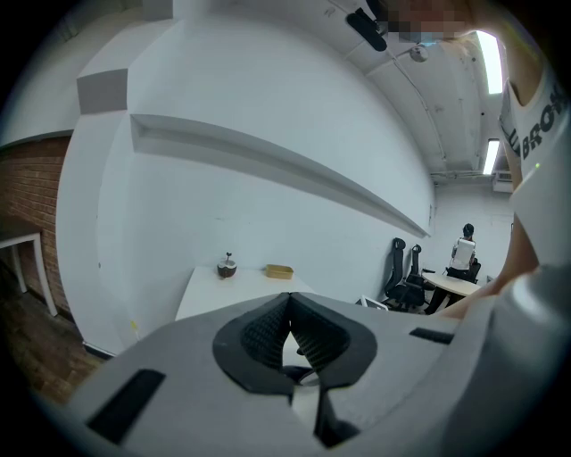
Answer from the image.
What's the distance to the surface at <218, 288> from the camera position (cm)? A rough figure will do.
~53 centimetres
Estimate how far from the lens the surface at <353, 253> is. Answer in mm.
~1268 millimetres
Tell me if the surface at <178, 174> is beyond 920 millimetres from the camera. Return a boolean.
false
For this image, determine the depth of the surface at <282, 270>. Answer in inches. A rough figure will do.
~34 inches
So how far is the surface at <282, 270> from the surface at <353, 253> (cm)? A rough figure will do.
~81 centimetres
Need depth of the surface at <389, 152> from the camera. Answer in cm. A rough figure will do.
~122 centimetres
